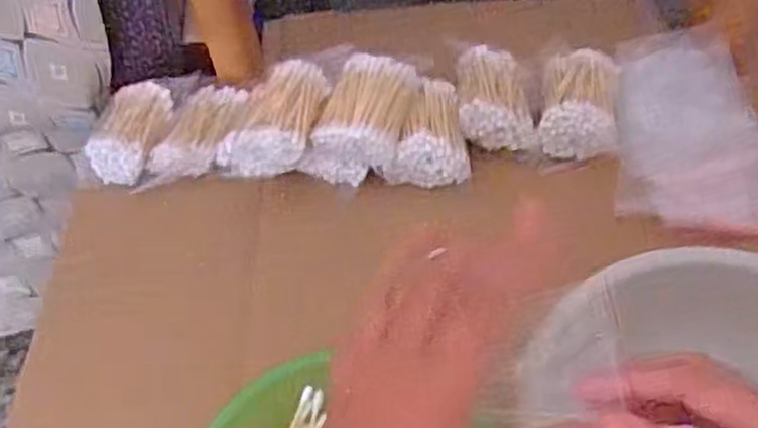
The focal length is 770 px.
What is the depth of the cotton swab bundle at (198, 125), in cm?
57.5
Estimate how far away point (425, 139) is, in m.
0.526
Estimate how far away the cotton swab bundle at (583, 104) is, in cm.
54.6
